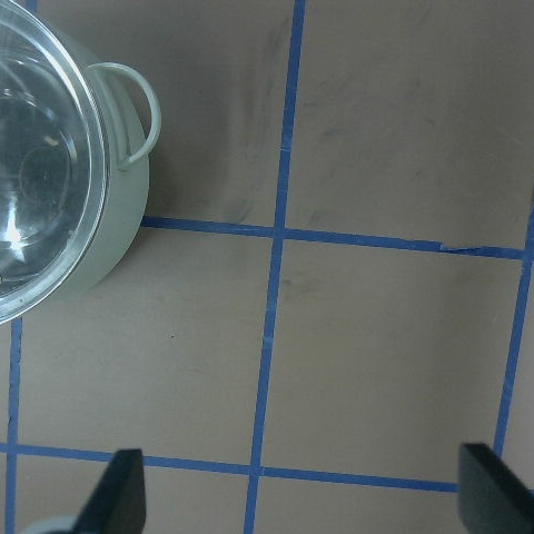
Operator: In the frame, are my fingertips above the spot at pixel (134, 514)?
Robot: yes
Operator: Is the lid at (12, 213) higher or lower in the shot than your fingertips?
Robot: higher
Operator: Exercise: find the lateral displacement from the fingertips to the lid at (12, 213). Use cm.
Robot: 20.7 centimeters left
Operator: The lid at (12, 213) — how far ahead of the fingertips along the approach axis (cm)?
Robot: 25.4 centimeters
